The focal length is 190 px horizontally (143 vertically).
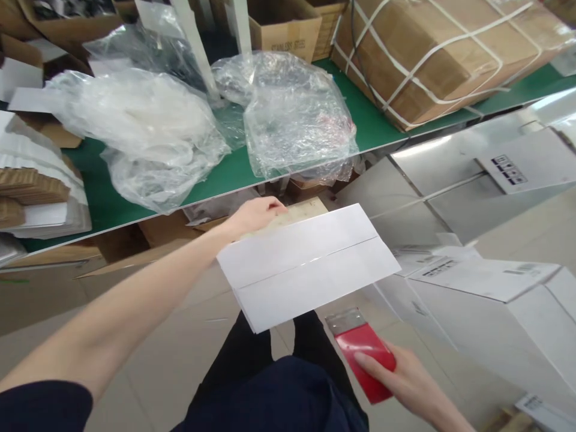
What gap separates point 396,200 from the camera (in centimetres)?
79.9

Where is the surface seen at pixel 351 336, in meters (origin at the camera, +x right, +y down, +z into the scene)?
(0.106, 0.267, 0.307)

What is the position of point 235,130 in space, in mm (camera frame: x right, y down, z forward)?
(-172, -373, 633)

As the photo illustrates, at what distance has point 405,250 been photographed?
3.348 feet

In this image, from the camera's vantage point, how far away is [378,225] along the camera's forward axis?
97.1 centimetres

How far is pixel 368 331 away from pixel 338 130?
0.66m

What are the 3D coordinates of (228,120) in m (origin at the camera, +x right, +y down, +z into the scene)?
(-0.196, -0.422, 0.640)

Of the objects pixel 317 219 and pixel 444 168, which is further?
pixel 444 168

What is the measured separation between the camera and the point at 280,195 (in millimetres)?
1231

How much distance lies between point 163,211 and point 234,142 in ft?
1.15

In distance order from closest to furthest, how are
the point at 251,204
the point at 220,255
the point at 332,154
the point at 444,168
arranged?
1. the point at 251,204
2. the point at 220,255
3. the point at 332,154
4. the point at 444,168

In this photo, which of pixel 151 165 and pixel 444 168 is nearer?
pixel 151 165

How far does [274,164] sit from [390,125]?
543mm

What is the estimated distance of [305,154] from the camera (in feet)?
1.84

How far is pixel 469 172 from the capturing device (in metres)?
0.73

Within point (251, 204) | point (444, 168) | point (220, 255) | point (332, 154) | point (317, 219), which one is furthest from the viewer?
point (444, 168)

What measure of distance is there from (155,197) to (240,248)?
0.30 meters

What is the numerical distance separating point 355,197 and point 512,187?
0.62 m

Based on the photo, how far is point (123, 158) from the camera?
509mm

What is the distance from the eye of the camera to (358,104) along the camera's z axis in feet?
2.45

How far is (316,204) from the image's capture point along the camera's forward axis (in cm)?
101.4

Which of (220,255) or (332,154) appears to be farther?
(332,154)

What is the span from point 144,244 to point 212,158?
0.63m
